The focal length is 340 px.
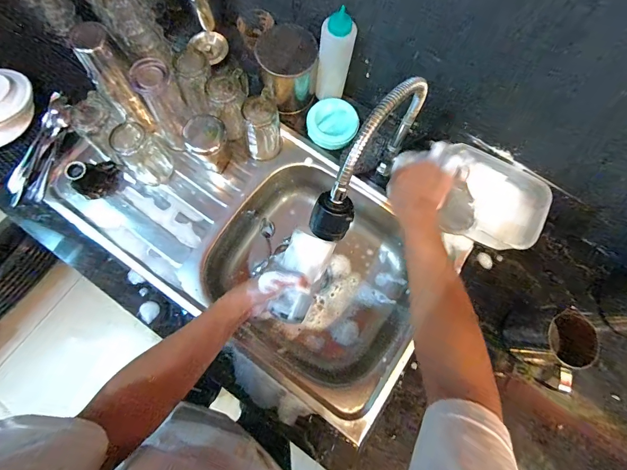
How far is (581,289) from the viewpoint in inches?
26.42

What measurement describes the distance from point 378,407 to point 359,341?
0.500ft

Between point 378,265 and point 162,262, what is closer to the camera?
point 162,262

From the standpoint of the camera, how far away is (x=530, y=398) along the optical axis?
597 millimetres

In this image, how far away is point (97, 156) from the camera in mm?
626

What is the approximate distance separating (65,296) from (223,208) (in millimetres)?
1211

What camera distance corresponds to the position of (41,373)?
144.3 cm

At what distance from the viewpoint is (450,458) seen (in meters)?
0.29

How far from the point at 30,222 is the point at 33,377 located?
119.5cm

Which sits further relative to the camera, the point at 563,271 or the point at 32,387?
the point at 32,387

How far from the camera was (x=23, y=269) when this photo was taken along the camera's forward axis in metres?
1.26

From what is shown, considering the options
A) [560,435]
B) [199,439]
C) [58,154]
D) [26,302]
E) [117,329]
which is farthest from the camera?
[117,329]

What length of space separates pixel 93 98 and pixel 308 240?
44.7 centimetres

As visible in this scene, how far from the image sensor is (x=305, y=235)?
0.51 meters

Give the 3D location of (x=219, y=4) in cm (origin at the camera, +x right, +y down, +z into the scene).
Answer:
(-19.6, -47.9, 68.4)

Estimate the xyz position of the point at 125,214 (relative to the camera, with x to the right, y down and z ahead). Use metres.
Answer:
(-0.353, -0.039, 0.632)

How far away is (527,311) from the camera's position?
626 mm

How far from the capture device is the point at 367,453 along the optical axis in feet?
1.83

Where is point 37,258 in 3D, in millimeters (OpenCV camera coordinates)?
(-1061, 88, 1300)

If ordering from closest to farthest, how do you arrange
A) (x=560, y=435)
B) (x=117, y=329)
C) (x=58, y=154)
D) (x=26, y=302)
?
(x=560, y=435) → (x=58, y=154) → (x=26, y=302) → (x=117, y=329)

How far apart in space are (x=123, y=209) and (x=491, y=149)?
689 millimetres

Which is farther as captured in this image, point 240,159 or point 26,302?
point 26,302

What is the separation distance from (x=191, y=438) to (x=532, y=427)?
1.813ft
